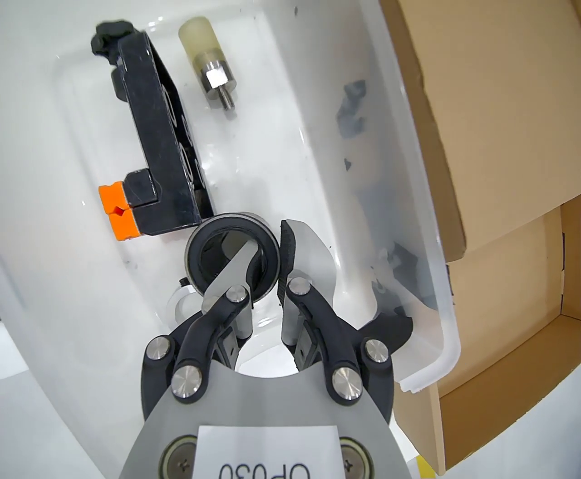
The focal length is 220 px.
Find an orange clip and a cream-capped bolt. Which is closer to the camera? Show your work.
Orange clip: pixel (155, 149), depth ≈ 11.4 cm
Cream-capped bolt: pixel (207, 58), depth ≈ 15.0 cm
Depths: 11.4 < 15.0
Closer to the camera: orange clip
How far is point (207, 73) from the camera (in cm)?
15.3
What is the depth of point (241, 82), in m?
0.173
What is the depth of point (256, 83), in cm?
17.4
